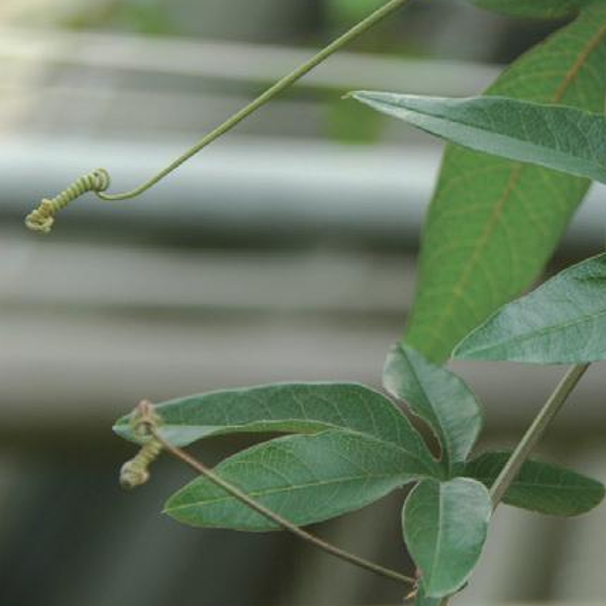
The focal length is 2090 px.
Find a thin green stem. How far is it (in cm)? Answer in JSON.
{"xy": [581, 369], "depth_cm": 28.5}
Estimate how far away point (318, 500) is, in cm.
28.3
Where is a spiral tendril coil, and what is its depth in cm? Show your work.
Location: (146, 449)
Opposite edges: (132, 488), (149, 403)
Apparent span = √((149 − 132)² + (488 − 403)²) = 87 px
Actual span ≈ 1.1 cm
Depth = focal length × actual span / apparent span = 2090 × 1.1 / 87 = 26.4 cm
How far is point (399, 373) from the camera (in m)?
0.303
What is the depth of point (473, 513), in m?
0.269
